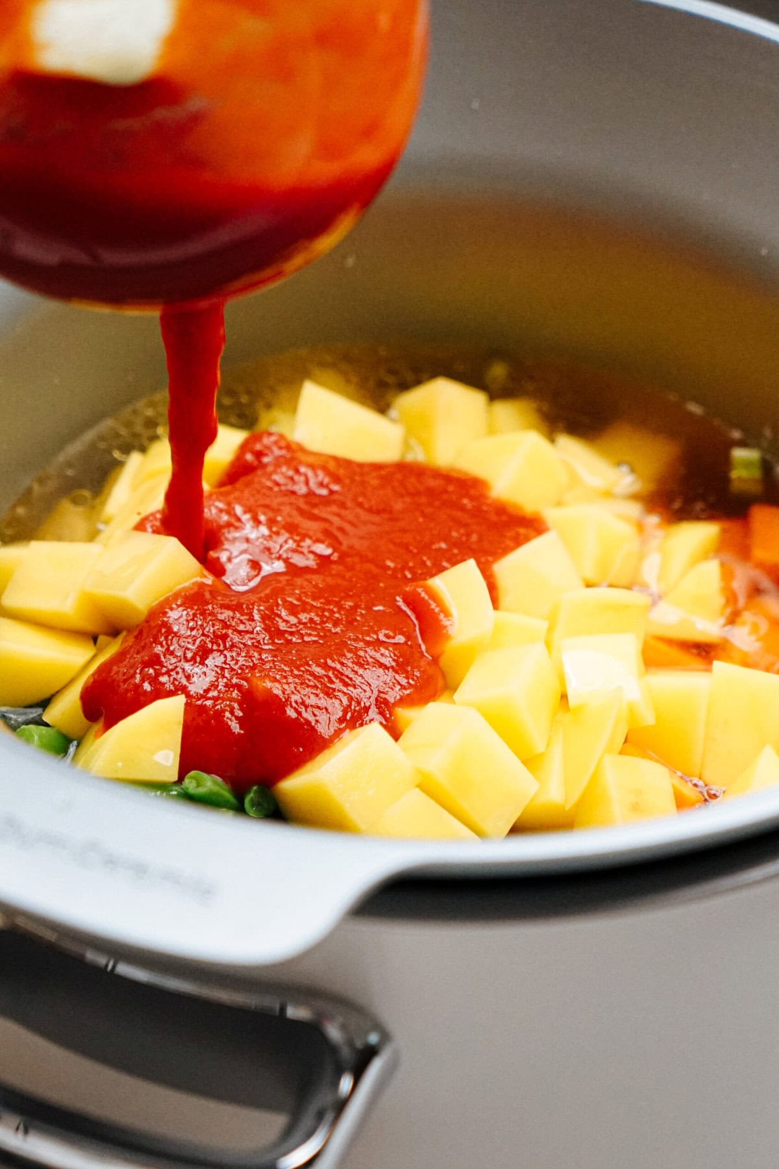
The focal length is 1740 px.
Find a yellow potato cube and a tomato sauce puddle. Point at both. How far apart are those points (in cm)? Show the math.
Yellow potato cube: pixel (348, 782), depth ≈ 33.0 cm
Tomato sauce puddle: pixel (300, 601), depth ≈ 36.4 cm
Offset in the image plane ≈ 3.6 cm
Depth offset = 36.4 - 33.0 = 3.4 cm
Distance = √(offset in the image plane² + depth offset²) = √(3.6² + 3.4²) = 5.0 cm
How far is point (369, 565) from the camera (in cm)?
38.2
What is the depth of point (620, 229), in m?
0.418
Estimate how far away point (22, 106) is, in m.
0.250
